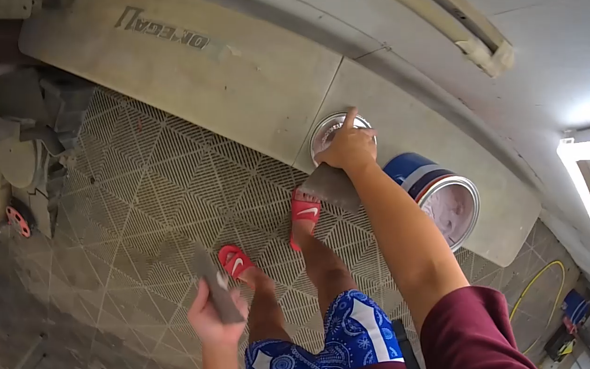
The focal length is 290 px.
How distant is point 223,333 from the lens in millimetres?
408

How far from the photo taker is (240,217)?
1.133 meters

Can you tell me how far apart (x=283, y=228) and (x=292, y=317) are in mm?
493

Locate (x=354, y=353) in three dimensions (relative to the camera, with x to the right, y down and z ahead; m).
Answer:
(0.128, 0.332, 0.492)

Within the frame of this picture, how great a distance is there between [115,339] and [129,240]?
912 millimetres

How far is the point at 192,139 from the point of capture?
1.030 m

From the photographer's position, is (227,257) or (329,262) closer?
(329,262)

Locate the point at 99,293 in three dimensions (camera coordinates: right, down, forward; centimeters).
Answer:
(-109.8, 66.5, 129.4)

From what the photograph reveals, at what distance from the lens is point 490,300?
0.238 metres

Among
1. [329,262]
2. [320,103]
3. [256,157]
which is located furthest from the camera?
[256,157]

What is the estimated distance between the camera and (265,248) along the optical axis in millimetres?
1188

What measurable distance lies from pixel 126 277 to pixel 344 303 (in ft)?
3.843

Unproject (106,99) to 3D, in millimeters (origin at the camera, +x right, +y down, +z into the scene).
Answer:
(-773, -349, 969)

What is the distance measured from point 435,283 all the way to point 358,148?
0.859ft

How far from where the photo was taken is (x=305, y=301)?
4.173ft

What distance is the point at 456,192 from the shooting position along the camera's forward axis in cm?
55.4

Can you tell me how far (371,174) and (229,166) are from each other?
75.3cm

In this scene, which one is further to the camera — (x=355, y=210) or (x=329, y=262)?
(x=329, y=262)

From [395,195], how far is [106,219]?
4.175 ft

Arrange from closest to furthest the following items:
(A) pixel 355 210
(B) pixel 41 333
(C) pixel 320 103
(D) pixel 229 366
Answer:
(D) pixel 229 366 < (A) pixel 355 210 < (C) pixel 320 103 < (B) pixel 41 333

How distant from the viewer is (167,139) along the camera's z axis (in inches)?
40.44

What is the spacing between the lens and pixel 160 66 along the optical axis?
0.545 m

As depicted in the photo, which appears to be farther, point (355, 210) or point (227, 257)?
point (227, 257)
